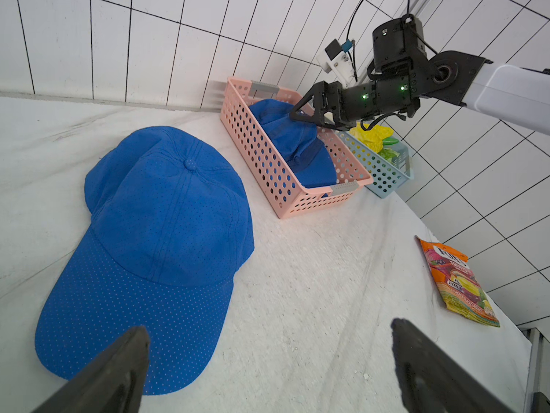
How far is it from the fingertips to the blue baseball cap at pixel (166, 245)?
Roughly 15.7 centimetres.
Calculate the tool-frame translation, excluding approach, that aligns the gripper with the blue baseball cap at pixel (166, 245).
Move 8.5 centimetres left and 5.4 centimetres down.
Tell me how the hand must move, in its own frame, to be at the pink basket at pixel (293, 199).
The gripper should go 5.5 centimetres right, 9.2 centimetres down and 27.6 centimetres forward.
